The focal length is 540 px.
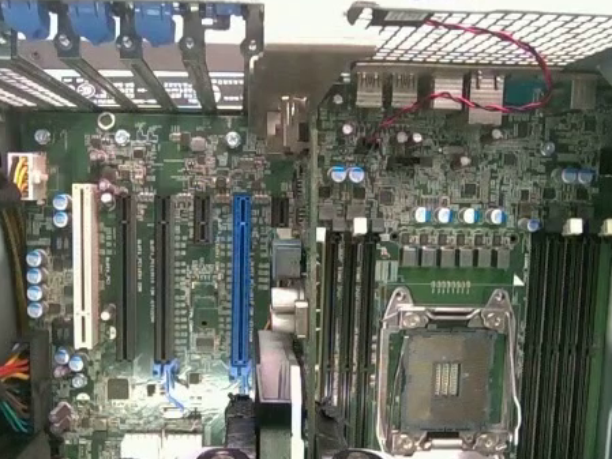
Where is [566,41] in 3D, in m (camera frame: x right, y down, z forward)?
(0.102, -0.074, 0.224)

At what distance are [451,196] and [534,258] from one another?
57 millimetres

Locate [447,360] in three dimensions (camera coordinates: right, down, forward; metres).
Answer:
(0.078, 0.073, 0.304)

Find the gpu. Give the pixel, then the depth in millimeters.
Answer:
(277, 435), 128 millimeters

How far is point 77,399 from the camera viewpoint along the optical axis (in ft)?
0.921

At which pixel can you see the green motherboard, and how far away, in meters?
(190, 190), 0.283 meters

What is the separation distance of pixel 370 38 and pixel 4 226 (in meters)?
0.228

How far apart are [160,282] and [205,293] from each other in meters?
0.025

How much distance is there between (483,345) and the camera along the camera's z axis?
30.6cm

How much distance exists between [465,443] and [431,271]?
100 mm

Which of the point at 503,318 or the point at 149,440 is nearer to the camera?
the point at 149,440

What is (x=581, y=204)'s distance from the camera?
1.013 feet

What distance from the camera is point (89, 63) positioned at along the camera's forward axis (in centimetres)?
18.1

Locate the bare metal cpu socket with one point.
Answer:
[440,373]

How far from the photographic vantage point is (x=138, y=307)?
11.11 inches

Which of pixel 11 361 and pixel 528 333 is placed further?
pixel 528 333

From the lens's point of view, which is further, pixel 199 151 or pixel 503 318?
pixel 503 318

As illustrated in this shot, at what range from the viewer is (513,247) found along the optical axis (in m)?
0.306

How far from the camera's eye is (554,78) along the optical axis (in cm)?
28.3

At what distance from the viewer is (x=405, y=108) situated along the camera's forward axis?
0.280 meters
